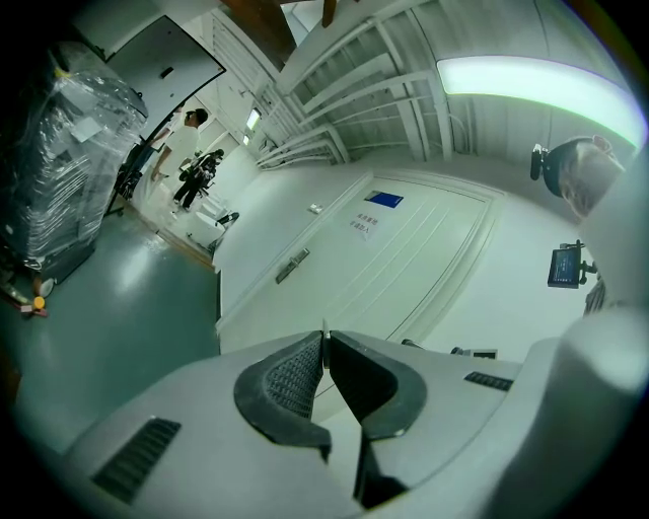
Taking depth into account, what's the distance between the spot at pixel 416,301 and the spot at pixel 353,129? 203.8 centimeters
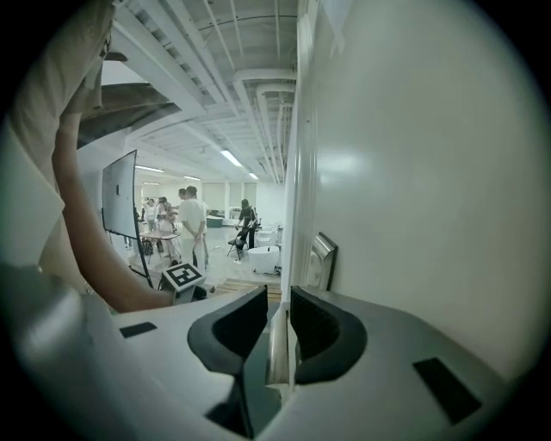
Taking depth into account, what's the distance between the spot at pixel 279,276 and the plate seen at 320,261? 266.1 centimeters
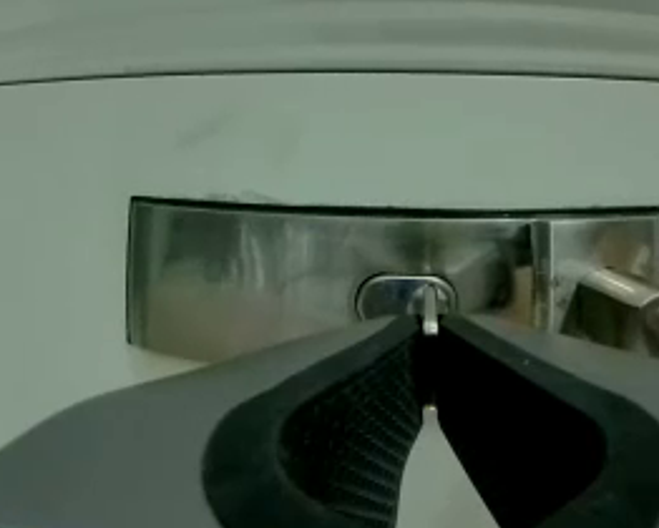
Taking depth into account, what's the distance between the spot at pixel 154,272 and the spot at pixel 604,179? 20.1 centimeters
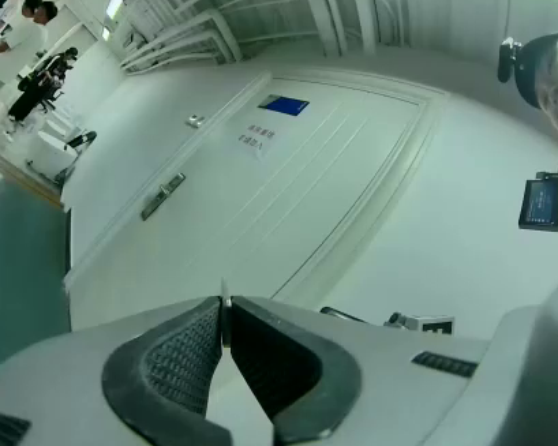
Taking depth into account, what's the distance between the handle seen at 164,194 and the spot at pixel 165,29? 299.1 centimeters
